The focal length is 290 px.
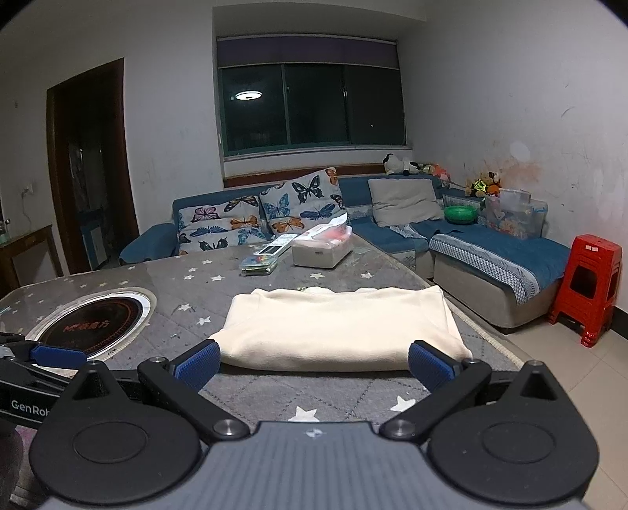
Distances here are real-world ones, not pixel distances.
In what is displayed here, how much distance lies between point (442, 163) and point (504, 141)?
87.2 cm

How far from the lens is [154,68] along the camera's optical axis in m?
1.666

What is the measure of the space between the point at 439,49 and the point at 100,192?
4519 millimetres

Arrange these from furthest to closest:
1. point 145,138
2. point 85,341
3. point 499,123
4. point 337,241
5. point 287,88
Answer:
point 287,88
point 145,138
point 499,123
point 337,241
point 85,341

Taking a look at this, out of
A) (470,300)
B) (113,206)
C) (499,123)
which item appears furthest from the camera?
(113,206)

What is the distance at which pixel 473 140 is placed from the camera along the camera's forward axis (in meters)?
2.059

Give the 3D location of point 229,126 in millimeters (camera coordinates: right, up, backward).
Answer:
(-863, 1468, -2626)

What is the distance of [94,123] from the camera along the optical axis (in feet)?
7.824

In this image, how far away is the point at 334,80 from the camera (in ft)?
8.849

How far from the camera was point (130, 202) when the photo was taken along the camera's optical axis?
6.608 feet

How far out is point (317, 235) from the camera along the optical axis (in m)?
0.539

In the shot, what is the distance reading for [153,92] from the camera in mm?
1750

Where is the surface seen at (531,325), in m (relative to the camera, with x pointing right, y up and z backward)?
(1.223, -0.305, -1.288)

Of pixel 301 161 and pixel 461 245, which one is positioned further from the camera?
pixel 301 161

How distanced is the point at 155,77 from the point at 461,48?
2.613 metres

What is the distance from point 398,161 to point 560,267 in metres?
1.671

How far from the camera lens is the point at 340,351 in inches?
10.72

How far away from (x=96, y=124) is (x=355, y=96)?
3097mm

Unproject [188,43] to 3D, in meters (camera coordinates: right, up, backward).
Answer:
(-1.022, 1.857, -1.670)

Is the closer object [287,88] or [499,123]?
[499,123]

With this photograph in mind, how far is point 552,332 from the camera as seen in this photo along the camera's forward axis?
46.56 inches

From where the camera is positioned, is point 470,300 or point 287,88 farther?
point 287,88

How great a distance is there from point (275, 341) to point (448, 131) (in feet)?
9.255
